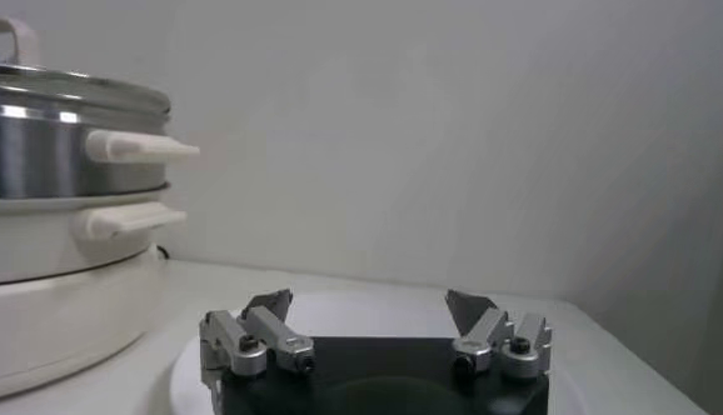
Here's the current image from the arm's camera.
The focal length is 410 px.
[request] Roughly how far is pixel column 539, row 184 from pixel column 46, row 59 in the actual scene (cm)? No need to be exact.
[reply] 81
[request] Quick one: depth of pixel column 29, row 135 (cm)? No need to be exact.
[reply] 27
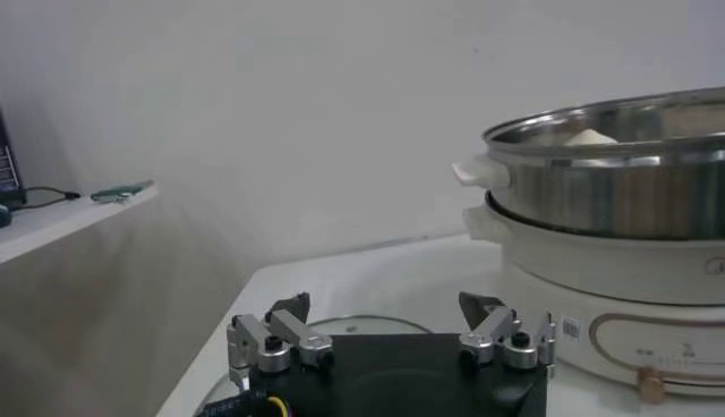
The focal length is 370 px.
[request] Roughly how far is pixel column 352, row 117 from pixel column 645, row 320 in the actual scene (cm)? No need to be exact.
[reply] 51
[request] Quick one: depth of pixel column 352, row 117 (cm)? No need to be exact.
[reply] 66
